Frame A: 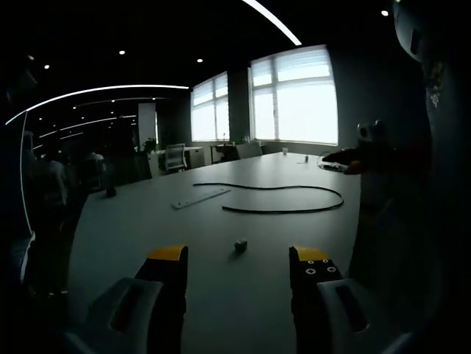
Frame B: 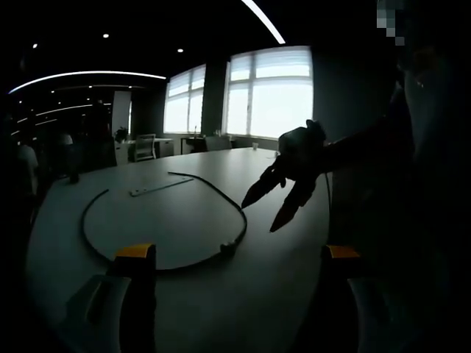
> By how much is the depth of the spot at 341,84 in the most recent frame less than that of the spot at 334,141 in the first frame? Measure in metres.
0.47 m
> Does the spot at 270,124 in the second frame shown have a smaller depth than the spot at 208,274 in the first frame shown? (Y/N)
N
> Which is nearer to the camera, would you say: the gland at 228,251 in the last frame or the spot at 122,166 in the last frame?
The gland at 228,251 in the last frame
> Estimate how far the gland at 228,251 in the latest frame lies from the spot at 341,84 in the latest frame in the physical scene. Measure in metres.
2.61 m
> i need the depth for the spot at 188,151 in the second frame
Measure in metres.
3.82 m
